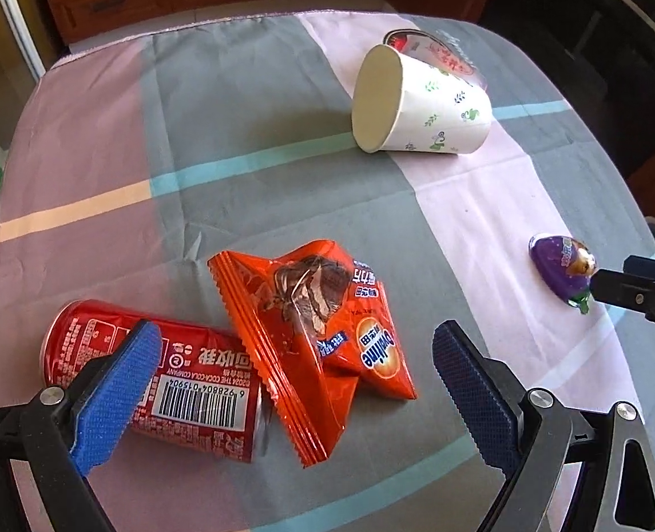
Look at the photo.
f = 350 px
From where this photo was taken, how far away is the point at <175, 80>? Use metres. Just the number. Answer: 0.229
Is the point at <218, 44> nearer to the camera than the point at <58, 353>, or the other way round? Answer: point at <58, 353>
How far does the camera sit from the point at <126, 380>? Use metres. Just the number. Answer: 0.083
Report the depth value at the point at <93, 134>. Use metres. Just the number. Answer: 0.200
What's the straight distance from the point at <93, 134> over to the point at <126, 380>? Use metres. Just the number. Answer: 0.206
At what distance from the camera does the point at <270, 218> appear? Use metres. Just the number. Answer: 0.199
